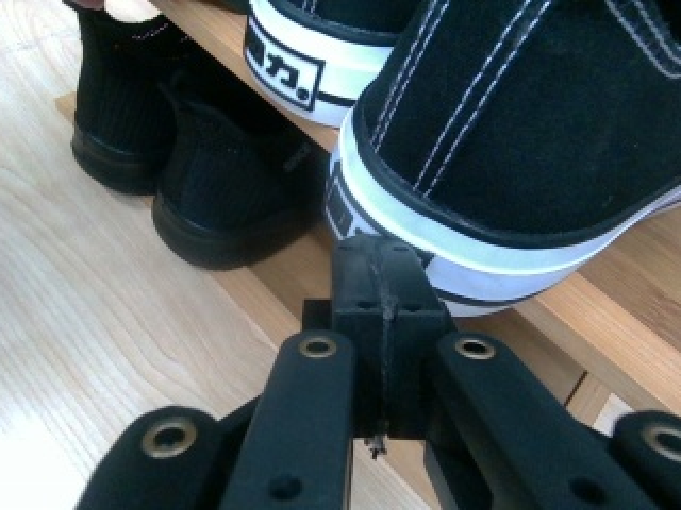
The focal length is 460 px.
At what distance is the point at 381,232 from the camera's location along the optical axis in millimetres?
115

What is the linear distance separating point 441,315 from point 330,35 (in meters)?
0.09

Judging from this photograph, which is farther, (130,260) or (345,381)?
(130,260)

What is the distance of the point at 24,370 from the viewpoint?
0.27 m

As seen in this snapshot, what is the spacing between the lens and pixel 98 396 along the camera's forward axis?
26.8cm

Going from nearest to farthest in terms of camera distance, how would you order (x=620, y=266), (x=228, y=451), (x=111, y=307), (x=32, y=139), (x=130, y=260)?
(x=228, y=451)
(x=620, y=266)
(x=111, y=307)
(x=130, y=260)
(x=32, y=139)

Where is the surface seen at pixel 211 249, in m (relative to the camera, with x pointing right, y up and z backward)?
(-0.084, 0.003, -0.300)

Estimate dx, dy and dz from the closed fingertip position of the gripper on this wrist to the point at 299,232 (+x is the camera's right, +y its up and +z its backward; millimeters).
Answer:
(-36, 23, -232)

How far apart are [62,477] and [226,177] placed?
0.19m

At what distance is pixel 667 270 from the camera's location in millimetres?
157

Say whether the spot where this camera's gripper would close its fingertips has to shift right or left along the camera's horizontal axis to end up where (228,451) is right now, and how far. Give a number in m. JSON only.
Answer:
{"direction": "left", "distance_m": 0.019}

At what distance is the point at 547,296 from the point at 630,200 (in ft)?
0.11

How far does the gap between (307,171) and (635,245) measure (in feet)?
0.66

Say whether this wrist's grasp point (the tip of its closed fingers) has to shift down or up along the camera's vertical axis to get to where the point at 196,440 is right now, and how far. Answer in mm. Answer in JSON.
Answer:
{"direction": "down", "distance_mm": 17}

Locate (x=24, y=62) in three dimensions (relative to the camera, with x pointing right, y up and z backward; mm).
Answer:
(-283, 173, -401)

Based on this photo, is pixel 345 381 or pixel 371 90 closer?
pixel 345 381

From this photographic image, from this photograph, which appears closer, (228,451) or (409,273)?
(228,451)

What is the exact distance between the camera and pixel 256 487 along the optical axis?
0.05 metres

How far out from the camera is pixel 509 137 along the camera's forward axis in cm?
11.1

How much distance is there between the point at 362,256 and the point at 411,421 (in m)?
0.04

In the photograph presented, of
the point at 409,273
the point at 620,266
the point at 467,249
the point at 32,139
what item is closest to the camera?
the point at 409,273

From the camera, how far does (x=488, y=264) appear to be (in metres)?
0.12

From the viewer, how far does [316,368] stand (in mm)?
68

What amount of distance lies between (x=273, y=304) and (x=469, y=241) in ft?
0.71

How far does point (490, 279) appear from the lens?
0.413ft

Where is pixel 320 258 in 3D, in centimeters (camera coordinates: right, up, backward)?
(-1.6, -0.2, -35.0)

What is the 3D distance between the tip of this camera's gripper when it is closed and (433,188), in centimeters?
3.3
